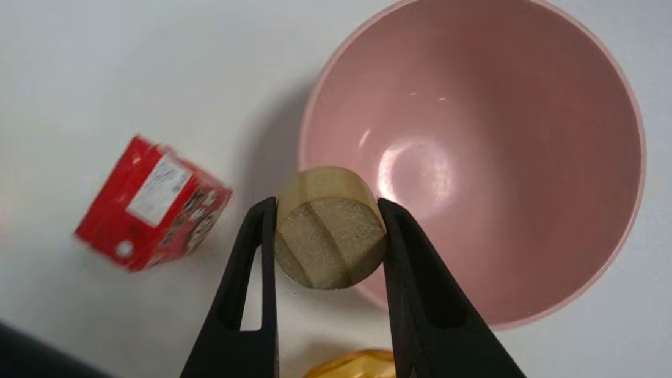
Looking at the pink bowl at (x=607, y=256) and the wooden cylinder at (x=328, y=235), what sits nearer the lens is the wooden cylinder.
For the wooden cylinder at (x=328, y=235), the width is 3.1 centimetres.
